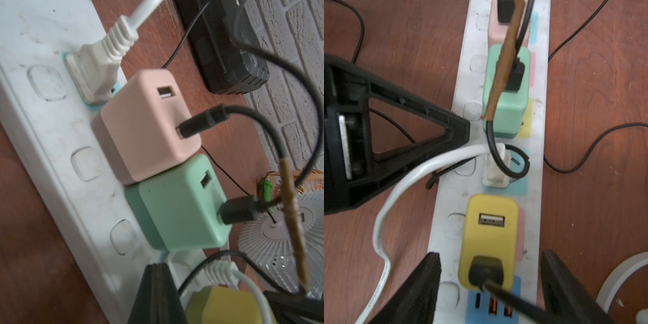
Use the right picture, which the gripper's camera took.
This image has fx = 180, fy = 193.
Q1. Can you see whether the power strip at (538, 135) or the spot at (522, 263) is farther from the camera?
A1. the power strip at (538, 135)

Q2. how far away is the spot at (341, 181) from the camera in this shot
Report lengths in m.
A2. 0.084 m

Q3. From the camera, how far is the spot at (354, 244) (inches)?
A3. 6.2 in

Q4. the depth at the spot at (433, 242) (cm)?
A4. 14.9 cm

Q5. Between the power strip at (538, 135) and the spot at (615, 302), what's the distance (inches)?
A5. 5.4 in

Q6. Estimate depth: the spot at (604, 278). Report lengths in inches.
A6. 5.6 in

